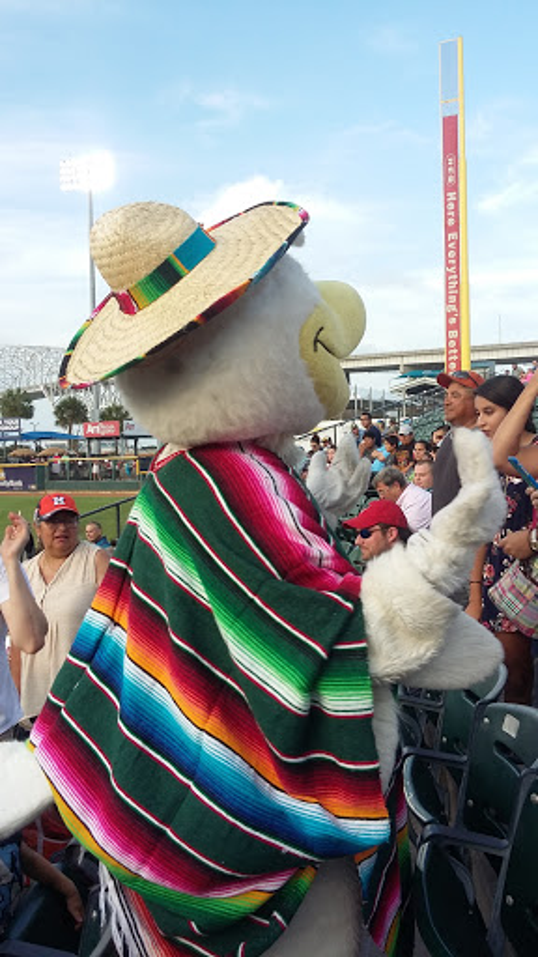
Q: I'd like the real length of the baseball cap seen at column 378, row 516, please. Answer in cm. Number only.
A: 23.8
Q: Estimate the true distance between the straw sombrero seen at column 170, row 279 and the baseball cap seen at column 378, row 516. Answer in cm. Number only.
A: 223.1
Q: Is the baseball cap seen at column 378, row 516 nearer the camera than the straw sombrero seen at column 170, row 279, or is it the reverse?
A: straw sombrero
